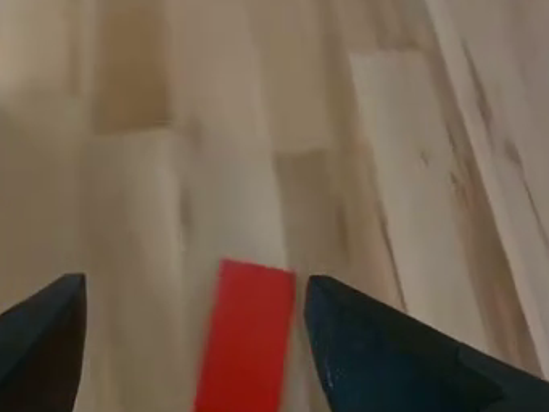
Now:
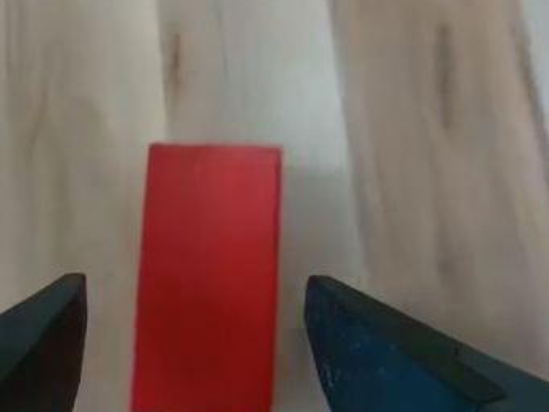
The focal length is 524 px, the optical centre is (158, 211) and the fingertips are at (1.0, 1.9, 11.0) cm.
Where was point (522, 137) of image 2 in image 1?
[385, 275]
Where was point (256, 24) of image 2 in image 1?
[236, 195]
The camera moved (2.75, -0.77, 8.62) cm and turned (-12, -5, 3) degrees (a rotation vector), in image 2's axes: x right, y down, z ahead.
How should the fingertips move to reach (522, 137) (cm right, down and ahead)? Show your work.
In image 1: (385, 275)
Lens distortion: small
Corrected for the turn = (385, 275) rotated by (12, 5, -3) degrees = (442, 151)
Shift in x = 442 - 522 = -80 px
Pixels from centre = 442 - 158 = 284 px
Depth = (focal length * move right - pixels from centre * move ahead) / shift = (524 * 2.75 - 284 * 8.62) / (-80) = (1441 - 2448.08) / (-80) = -1007.08 / (-80) = 12.6 cm
Right of the camera = (x - centre x) * depth / focal length = (522 - 158) * 12.6 / 524 = 8.8 cm
Down from the camera = (y - centre y) * depth / focal length = (137 - 211) * 12.6 / 524 = -1.8 cm
Offset = (right, down, depth) - fingertips = (8.8, -1.8, 12.6) - (1.0, 1.9, 11.0) = (7.8, -3.7, 1.6) cm
If I closed now, would that point be between the fingertips? no
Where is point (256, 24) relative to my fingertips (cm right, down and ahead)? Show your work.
In image 1: (236, 195)
Lens distortion: small
Corrected for the turn = (236, 195) rotated by (12, 5, -3) degrees = (283, 76)
Shift in y = 76 - 24 = 52 px
Pixels from centre = 76 - 211 = -135 px
Depth = (focal length * move down - pixels from centre * move ahead) / shift = (524 * (-0.77) - (-135) * 8.62) / 52 = (-403.48 - (-1163.7)) / 52 = 760.22 / 52 = 14.6 cm
Right of the camera = (x - centre x) * depth / focal length = (256 - 158) * 14.6 / 524 = 2.7 cm
Down from the camera = (y - centre y) * depth / focal length = (24 - 211) * 14.6 / 524 = -5.2 cm
Offset = (right, down, depth) - fingertips = (2.7, -5.2, 14.6) - (1.0, 1.9, 11.0) = (1.7, -7.1, 3.6) cm
If I closed now, would that point be between the fingertips? no
